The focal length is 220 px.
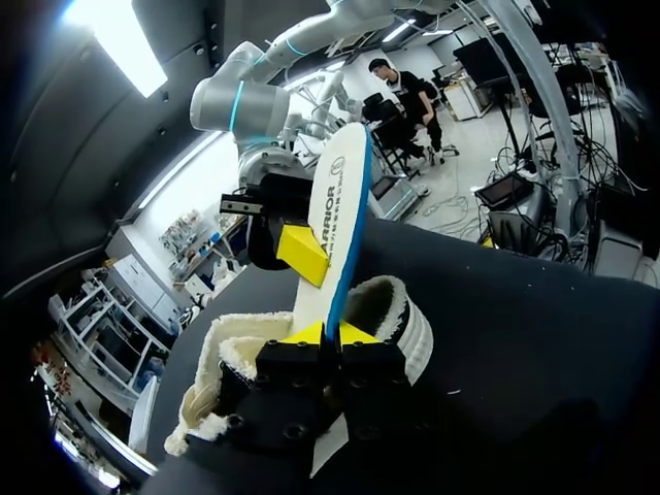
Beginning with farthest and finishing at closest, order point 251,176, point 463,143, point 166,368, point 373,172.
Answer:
point 463,143 > point 373,172 > point 166,368 > point 251,176

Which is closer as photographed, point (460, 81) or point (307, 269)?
point (307, 269)

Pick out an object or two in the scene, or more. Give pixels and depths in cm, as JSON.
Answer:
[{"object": "insole", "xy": [339, 206], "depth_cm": 12.5}, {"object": "shoe", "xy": [397, 309], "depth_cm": 12.1}]

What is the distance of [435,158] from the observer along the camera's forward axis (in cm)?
233.3

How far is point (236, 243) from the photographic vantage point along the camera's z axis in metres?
4.010

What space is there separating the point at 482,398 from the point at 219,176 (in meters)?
4.782

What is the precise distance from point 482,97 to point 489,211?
368.5 centimetres

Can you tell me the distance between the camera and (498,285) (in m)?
0.127

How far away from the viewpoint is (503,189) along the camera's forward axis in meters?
0.725

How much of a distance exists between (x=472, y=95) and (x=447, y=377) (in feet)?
13.476

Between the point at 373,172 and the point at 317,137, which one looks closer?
the point at 317,137

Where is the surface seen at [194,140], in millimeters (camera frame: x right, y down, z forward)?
(-2772, -2047, 3405)

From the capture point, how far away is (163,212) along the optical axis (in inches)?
139.08

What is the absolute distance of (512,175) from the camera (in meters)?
0.736

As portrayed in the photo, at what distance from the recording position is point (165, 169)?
3.286 meters

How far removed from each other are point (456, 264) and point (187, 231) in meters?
4.924

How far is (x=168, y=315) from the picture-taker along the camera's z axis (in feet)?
9.589

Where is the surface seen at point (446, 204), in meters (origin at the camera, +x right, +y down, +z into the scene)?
(0.914, -0.302, 1.566)
